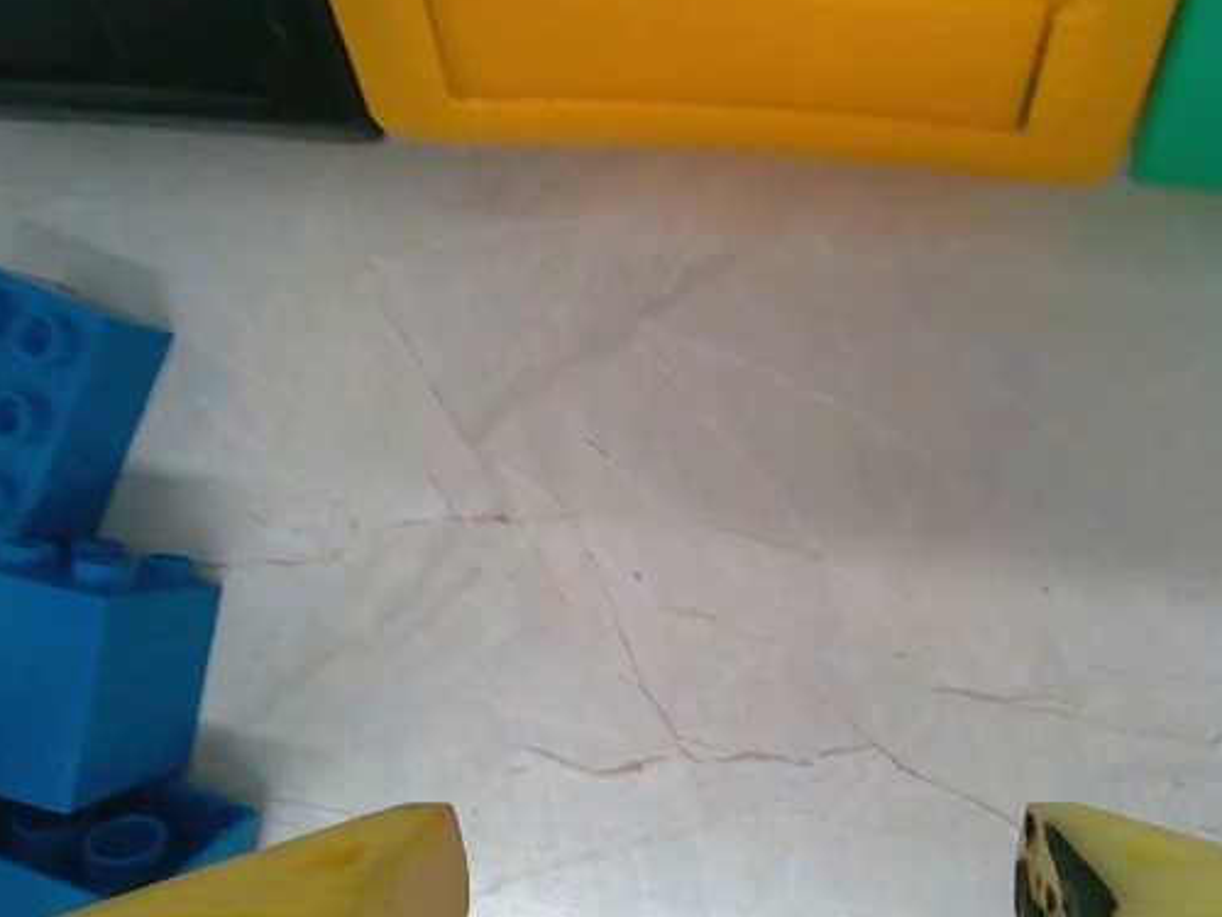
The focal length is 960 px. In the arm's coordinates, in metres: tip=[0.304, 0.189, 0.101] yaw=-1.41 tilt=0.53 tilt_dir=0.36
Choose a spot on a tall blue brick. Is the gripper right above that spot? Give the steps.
Tall blue brick: at (54, 377)
Where the gripper would land: (793, 709)
Error right in the image ~ -0.139 m
Error up in the image ~ 0.064 m
Image right, in the arm's axes = (cos(yaw), sin(yaw)) = (cos(-1.41), sin(-1.41)) = (0.160, -0.987)
Image up, in the arm's axes = (-sin(yaw), cos(yaw)) = (0.987, 0.160)
Move = error right * image right + error up * image up = -0.139 * (0.160, -0.987) + 0.064 * (0.987, 0.160) = (0.041, 0.147) m
New position = tip + move = (0.304, 0.189) + (0.041, 0.147) = (0.345, 0.336) m
Distance to move = sqrt(0.041**2 + 0.147**2) = 0.153 m
Lined up (within 0.02 m)? 0.153 >= 0.02, so no
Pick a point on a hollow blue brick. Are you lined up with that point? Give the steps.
Hollow blue brick: at (20, 874)
Where the gripper would land: (793, 709)
Error right in the image ~ -0.134 m
Error up in the image ~ -0.025 m
Image right, in the arm's axes = (cos(yaw), sin(yaw)) = (cos(-1.41), sin(-1.41)) = (0.160, -0.987)
Image up, in the arm's axes = (-sin(yaw), cos(yaw)) = (0.987, 0.160)
Move = error right * image right + error up * image up = -0.134 * (0.160, -0.987) + (-0.025) * (0.987, 0.160) = (-0.046, 0.128) m
New position = tip + move = (0.304, 0.189) + (-0.046, 0.128) = (0.258, 0.317) m
Distance to move = sqrt((-0.046)**2 + 0.128**2) = 0.136 m
Lined up (within 0.02 m)? 0.136 >= 0.02, so no
